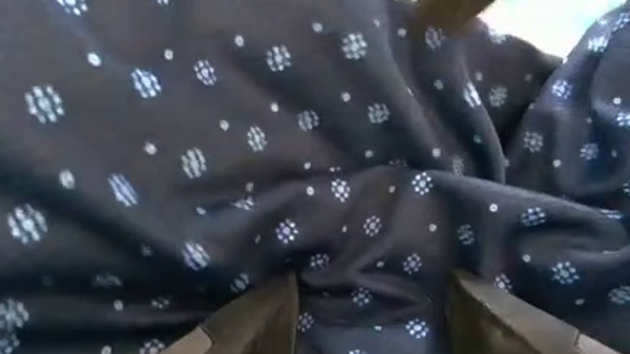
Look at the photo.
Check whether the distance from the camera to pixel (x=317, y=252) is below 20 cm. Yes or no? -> Yes
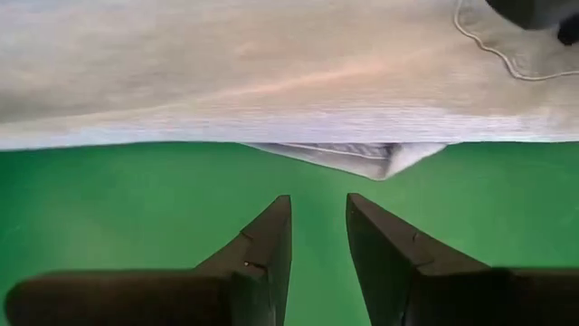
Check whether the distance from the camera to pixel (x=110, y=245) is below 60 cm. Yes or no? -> Yes
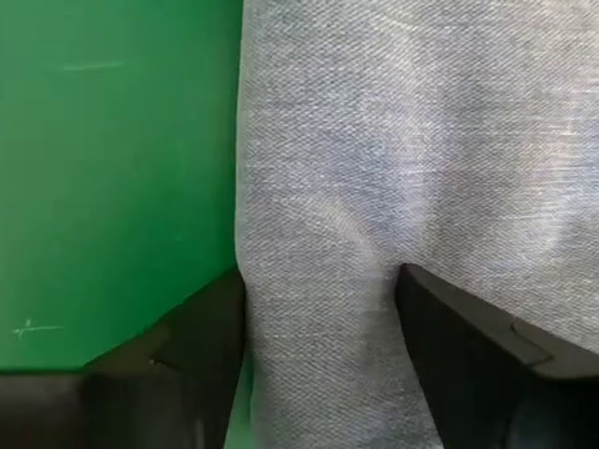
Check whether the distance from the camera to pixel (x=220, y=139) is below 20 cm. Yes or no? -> Yes
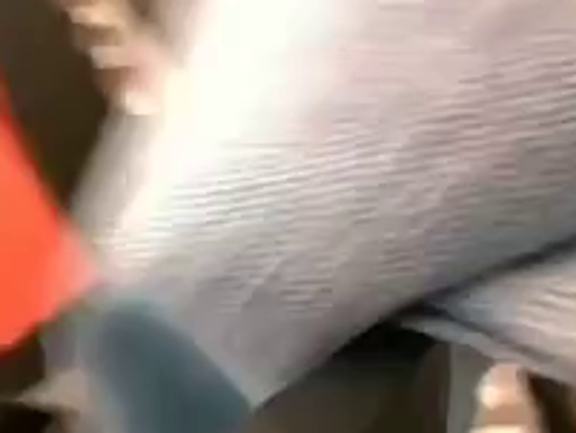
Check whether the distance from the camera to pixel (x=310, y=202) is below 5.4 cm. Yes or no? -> No
